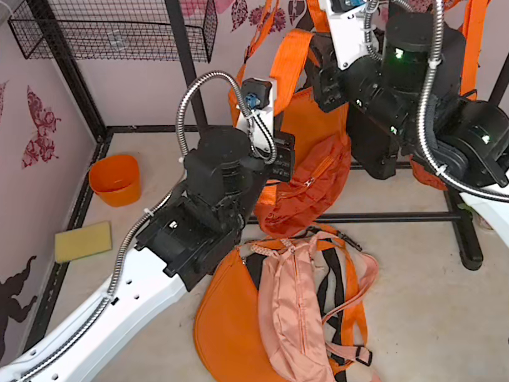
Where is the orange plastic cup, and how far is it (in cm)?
(110, 175), 112.6 cm
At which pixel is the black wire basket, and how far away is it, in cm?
(174, 22), 71.6 cm
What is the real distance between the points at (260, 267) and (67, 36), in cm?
70.4
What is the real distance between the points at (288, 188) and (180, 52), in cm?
30.9
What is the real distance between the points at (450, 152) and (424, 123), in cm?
3.6
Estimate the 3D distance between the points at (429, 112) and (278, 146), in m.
0.22
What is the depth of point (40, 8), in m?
0.95
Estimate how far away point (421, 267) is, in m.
0.96
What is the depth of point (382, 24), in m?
1.08
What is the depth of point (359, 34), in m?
0.47
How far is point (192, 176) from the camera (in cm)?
47.9
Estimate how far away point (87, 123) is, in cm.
119.9
